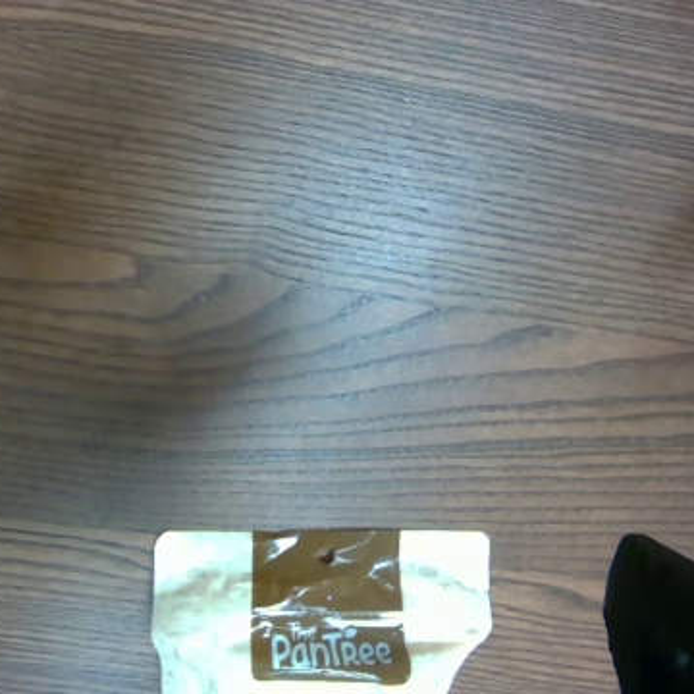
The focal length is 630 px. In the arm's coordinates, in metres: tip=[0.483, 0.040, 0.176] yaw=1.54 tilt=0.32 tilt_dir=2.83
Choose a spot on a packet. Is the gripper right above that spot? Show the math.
Packet: pixel (295, 610)
Where the gripper would land: (225, 363)
Error right in the image ≈ 0.031 m
Error up in the image ≈ -0.109 m
Image right, in the arm's axes = (cos(yaw), sin(yaw)) = (cos(1.54), sin(1.54)) = (0.031, 1.000)
Image up, in the arm's axes = (-sin(yaw), cos(yaw)) = (-1.000, 0.031)
Move = error right × image right + error up × image up = 0.031 × (0.031, 1.000) + (-0.109) × (-1.000, 0.031) = (0.110, 0.028) m
New position = tip + move = (0.483, 0.040) + (0.110, 0.028) = (0.593, 0.068) m
Length of the move = √(0.110² + 0.028²) = 0.114 m
Lined up (within 0.02 m)? 0.114 ≥ 0.02, so no
